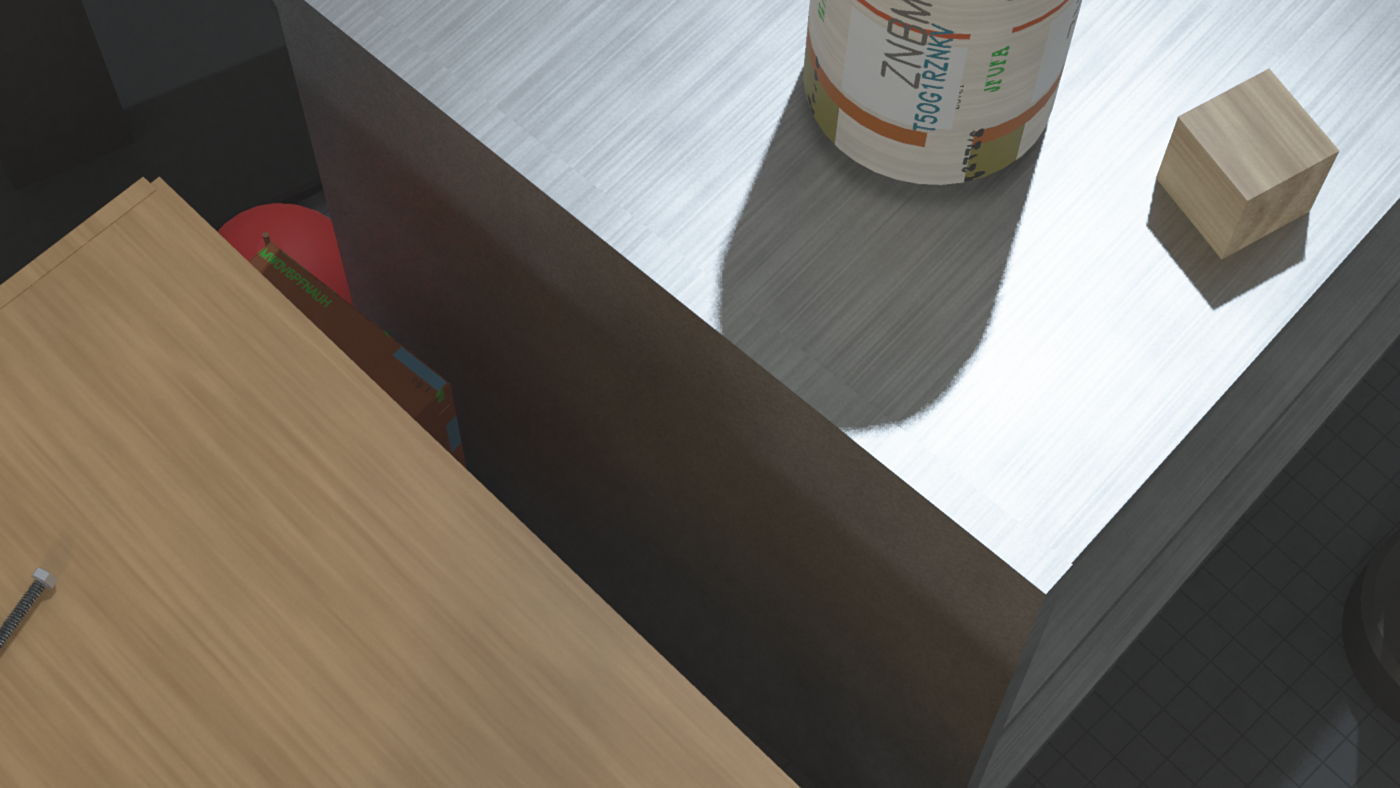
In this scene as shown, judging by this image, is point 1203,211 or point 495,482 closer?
point 1203,211

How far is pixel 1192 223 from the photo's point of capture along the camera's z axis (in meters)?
0.644

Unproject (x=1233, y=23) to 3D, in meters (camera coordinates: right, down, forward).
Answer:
(0.159, -0.111, 0.675)

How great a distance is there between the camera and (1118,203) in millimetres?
646

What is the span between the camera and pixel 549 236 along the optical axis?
66.6 centimetres

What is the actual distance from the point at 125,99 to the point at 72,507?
1.367 feet

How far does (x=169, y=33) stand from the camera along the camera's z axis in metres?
1.013

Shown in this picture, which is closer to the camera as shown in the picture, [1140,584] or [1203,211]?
[1203,211]

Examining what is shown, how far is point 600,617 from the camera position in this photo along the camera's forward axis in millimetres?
609

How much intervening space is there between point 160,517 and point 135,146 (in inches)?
15.92

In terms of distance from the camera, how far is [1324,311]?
0.793 m

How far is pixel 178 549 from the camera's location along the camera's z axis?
61.6 centimetres

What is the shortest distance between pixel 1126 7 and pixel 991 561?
184 mm

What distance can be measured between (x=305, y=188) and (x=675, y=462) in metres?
0.320

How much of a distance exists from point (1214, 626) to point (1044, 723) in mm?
86

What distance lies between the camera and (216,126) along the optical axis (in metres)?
0.991

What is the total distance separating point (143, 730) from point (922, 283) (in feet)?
0.798

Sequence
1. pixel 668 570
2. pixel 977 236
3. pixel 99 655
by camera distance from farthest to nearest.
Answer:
pixel 668 570
pixel 977 236
pixel 99 655

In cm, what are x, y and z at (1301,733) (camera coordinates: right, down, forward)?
(23.5, 13.3, 88.4)

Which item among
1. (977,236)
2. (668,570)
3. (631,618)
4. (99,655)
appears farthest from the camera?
(631,618)

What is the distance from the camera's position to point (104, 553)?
61.5 centimetres

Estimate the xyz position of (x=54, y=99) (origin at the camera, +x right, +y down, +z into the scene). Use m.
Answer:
(-0.267, -0.122, 0.937)
